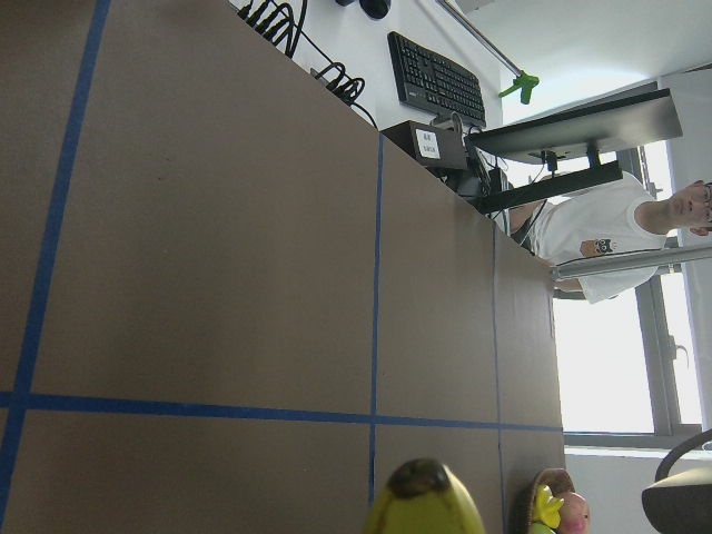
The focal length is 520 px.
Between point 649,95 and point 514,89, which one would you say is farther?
point 514,89

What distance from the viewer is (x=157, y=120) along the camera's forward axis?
0.439 m

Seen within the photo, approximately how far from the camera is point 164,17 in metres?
0.459

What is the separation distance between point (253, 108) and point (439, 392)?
1.569 ft

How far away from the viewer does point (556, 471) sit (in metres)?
1.039

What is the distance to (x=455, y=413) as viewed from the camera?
2.608ft

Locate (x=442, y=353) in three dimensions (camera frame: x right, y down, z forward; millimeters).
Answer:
(132, 129, 790)

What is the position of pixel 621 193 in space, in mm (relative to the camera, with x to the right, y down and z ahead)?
(1004, -288, 1953)

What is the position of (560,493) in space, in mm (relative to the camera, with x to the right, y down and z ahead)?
(408, 449, 1032)

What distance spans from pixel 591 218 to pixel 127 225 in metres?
1.908

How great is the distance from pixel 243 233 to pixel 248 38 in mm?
214

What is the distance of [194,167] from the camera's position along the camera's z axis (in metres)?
0.462

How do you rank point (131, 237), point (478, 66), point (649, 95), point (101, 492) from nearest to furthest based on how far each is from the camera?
point (101, 492) < point (131, 237) < point (649, 95) < point (478, 66)

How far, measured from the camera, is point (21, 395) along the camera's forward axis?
326 mm

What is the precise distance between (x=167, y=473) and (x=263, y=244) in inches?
8.86

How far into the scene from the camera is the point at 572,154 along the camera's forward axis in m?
1.053

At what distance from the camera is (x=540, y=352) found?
1.171m

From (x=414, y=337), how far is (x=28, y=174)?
514 millimetres

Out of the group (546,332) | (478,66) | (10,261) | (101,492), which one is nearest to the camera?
(10,261)

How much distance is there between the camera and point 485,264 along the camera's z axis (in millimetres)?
984

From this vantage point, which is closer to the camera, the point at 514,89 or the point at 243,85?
the point at 243,85

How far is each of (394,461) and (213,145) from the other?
0.433m

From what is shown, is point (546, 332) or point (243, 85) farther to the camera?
point (546, 332)
